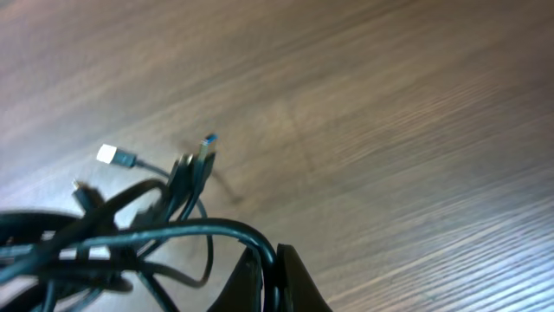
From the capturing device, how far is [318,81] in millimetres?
321

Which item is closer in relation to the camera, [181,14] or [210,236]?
[210,236]

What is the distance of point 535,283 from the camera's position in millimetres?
278

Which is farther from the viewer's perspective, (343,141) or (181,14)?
(181,14)

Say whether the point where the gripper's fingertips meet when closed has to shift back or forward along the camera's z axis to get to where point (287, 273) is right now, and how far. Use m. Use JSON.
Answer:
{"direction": "back", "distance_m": 0.024}

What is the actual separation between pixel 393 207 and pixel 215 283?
209 mm

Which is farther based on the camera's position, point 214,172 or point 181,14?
point 181,14

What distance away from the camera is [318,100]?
318 mm

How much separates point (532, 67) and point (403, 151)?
0.17 m

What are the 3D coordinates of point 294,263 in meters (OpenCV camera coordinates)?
(0.006, 0.029, 0.077)

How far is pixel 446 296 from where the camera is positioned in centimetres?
28.4

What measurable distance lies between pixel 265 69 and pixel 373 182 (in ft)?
0.58

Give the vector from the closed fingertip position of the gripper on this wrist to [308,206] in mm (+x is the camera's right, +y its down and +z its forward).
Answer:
(38, 21, 211)

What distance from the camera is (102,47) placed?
0.35m

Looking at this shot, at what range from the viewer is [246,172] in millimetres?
317

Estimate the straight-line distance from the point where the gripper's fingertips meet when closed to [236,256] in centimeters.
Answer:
22.9

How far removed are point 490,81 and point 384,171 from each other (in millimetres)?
153

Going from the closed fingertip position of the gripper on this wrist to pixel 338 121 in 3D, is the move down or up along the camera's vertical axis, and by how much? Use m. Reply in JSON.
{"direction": "up", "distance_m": 0.072}

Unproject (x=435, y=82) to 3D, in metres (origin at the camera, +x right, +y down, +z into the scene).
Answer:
(0.179, -0.080, 0.309)

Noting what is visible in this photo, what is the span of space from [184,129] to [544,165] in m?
0.39

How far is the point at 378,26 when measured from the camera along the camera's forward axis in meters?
0.32

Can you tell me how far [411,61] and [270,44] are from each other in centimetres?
16.2

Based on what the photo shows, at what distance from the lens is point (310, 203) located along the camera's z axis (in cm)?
30.6

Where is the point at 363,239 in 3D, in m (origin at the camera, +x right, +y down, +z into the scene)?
(0.095, 0.089, 0.297)

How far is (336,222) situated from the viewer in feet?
0.99
